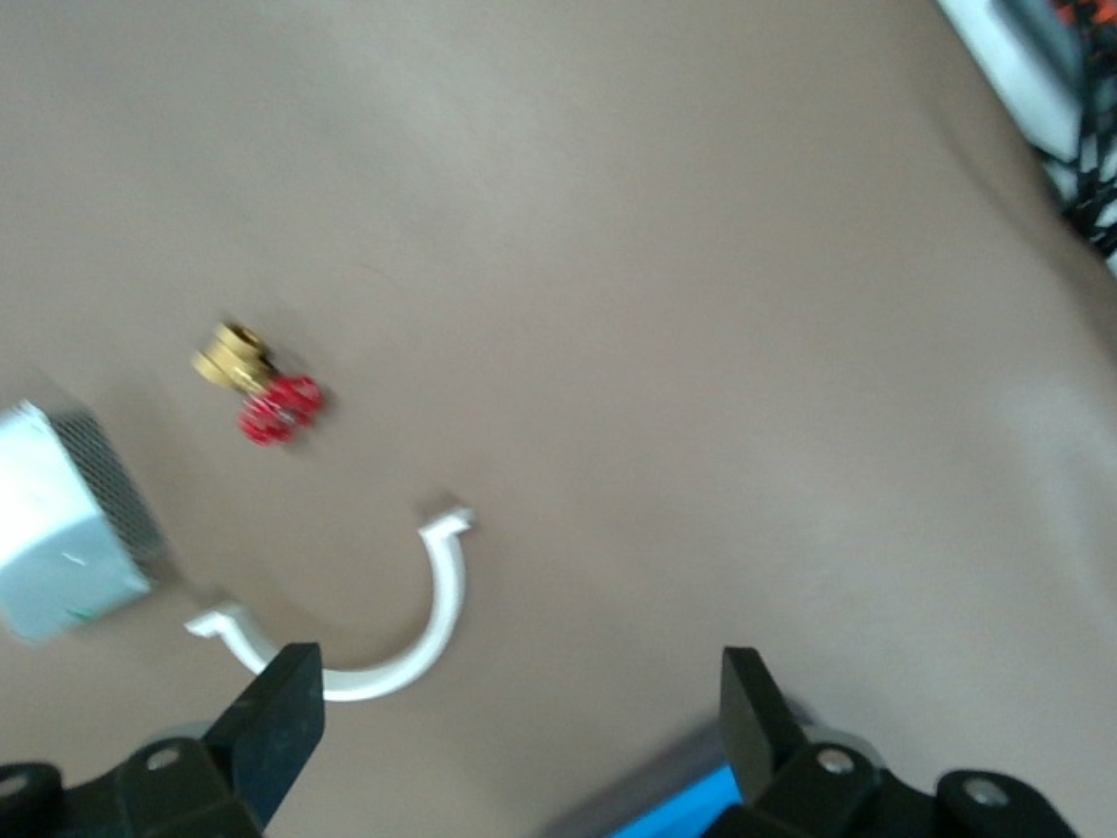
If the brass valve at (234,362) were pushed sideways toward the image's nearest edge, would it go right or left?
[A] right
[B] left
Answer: [B] left
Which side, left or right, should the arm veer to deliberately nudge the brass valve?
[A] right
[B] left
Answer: [B] left
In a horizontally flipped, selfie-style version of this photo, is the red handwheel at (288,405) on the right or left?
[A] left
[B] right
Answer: [B] right
